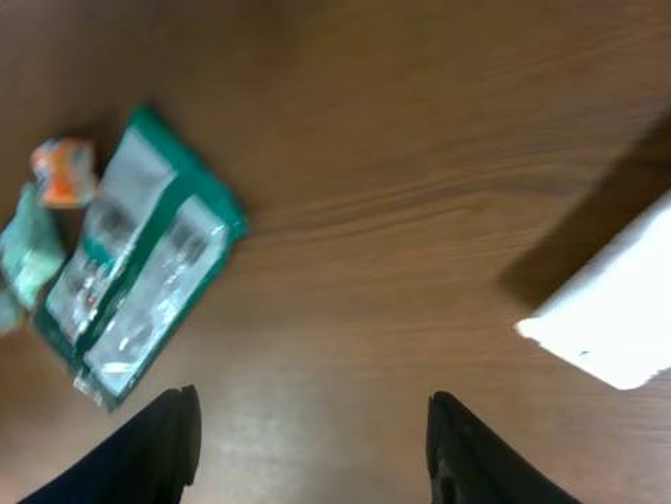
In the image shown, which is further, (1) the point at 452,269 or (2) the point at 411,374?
(2) the point at 411,374

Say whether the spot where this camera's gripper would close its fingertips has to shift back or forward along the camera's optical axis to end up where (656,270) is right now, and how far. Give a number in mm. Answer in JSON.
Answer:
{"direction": "forward", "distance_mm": 122}

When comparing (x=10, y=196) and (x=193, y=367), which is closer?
(x=193, y=367)

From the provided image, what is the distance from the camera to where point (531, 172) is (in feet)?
0.85

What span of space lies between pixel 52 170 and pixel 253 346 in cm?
23.3

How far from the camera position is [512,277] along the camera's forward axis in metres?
0.28

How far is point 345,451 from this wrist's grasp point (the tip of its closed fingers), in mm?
290

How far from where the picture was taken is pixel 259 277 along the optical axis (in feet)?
1.14

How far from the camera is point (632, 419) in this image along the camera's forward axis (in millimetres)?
268

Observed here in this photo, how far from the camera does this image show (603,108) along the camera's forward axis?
9.38 inches

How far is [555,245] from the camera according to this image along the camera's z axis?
0.26 meters

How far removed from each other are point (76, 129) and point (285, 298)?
251 millimetres

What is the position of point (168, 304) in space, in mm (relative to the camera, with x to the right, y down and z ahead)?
(-143, 45, 377)

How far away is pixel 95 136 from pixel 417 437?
361mm

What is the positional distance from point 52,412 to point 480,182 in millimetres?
555

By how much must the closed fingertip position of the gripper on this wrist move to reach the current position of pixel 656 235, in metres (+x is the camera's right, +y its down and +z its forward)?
(0.150, -0.042, 0.118)

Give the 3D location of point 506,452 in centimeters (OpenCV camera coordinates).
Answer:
(2.5, 3.0, 6.9)

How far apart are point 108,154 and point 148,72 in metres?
0.09

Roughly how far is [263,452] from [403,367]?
0.16 metres

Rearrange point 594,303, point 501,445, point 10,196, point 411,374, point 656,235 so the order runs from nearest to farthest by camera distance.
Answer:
point 501,445 → point 656,235 → point 594,303 → point 411,374 → point 10,196

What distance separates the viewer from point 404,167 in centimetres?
28.4

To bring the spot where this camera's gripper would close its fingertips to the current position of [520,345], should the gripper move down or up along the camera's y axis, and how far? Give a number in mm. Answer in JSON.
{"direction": "down", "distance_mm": 22}

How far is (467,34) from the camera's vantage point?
254 mm

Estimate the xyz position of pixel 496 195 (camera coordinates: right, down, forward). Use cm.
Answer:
(9.2, -3.2, 26.8)

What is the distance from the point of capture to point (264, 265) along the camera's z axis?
34.4 centimetres

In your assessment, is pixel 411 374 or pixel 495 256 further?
pixel 411 374

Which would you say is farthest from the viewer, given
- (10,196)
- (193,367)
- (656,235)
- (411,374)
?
(10,196)
